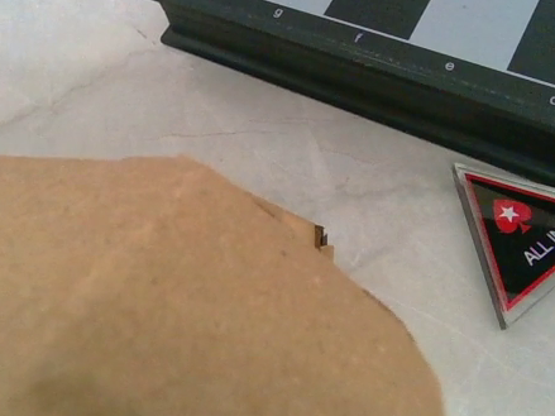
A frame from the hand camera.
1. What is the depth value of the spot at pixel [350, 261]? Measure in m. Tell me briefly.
The spot at pixel [350, 261] has a depth from the camera of 0.219 m.
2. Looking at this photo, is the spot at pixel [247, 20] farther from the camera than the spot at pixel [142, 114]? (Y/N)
N
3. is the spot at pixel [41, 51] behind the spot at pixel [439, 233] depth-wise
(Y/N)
Y
